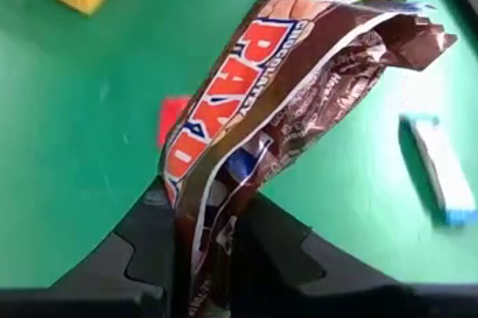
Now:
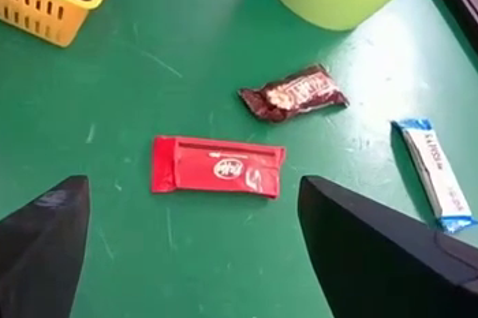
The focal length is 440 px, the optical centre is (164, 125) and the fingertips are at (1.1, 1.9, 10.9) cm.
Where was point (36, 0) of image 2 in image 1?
out of view
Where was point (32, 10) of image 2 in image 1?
out of view
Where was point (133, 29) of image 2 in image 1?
[155, 7]
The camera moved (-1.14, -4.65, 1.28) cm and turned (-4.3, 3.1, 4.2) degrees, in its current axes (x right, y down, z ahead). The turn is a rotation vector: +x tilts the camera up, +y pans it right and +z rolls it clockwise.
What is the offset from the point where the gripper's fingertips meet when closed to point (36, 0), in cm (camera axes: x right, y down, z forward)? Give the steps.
In image 1: out of view, so can't triangulate
Depth by eye ≈ 25.6 cm
Right of the camera = (x - centre x) · depth / focal length = (36 - 164) · 25.6 / 440 = -7.4 cm
Down from the camera = (y - centre y) · depth / focal length = (0 - 125) · 25.6 / 440 = -7.3 cm
From the fingertips = (right, down, depth) - fingertips = (-7.4, -7.3, 25.6) - (1.1, 1.9, 10.9) = (-8.5, -9.2, 14.7) cm
Between the fingers? no
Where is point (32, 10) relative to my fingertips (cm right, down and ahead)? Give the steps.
In image 1: out of view, so can't triangulate
Depth by eye ≈ 26.6 cm
Right of the camera = (x - centre x) · depth / focal length = (32 - 164) · 26.6 / 440 = -8.0 cm
Down from the camera = (y - centre y) · depth / focal length = (10 - 125) · 26.6 / 440 = -7.0 cm
From the fingertips = (right, down, depth) - fingertips = (-8.0, -7.0, 26.6) - (1.1, 1.9, 10.9) = (-9.1, -8.9, 15.7) cm
Between the fingers? no
